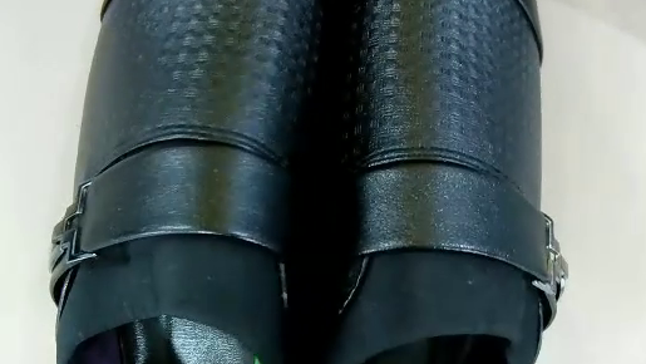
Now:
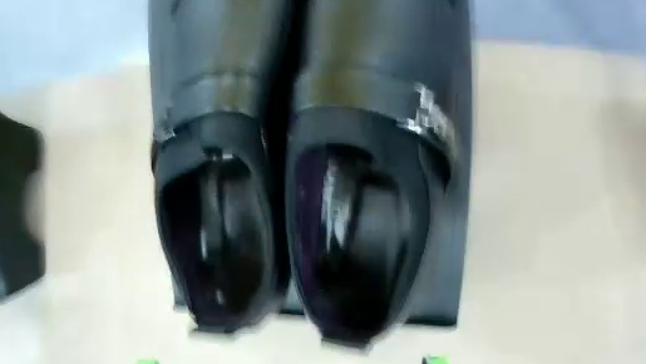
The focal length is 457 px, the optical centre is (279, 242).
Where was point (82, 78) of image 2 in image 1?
out of view
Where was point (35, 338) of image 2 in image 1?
out of view
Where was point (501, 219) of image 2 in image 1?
out of view
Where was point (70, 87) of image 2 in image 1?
out of view
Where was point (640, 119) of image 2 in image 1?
out of view
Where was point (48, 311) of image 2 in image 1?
out of view
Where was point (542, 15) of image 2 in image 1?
out of view
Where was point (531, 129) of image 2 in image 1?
out of view
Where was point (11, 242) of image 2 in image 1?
out of view
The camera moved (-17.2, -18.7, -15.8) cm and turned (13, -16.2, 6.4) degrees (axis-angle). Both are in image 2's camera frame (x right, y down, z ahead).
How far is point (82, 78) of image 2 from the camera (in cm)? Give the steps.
Same point in image 1: out of view, so can't triangulate
Depth by eye ≈ 42.4 cm
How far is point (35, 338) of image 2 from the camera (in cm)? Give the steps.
Same point in image 1: out of view, so can't triangulate
Depth by eye ≈ 46.8 cm
